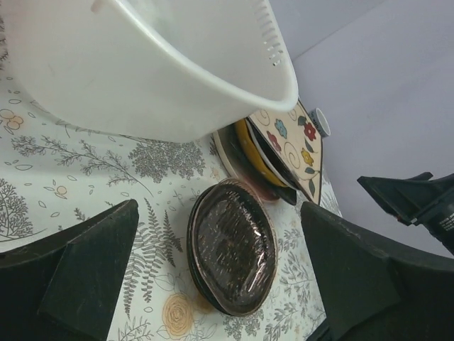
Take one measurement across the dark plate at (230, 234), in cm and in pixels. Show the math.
Real span ≈ 14.9 cm
Opposite edges: (232, 179), (232, 315)
Apparent span = 315 − 179 = 136 px
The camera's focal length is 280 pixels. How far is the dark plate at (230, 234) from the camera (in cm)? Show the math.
Depth = focal length × real span / apparent span = 280 × 14.9 / 136 = 30.7 cm
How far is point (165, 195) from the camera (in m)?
0.312
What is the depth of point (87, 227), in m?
0.101
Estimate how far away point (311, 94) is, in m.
0.904
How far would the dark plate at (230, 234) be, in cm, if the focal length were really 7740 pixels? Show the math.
Depth = focal length × real span / apparent span = 7740 × 14.9 / 136 = 848.0 cm
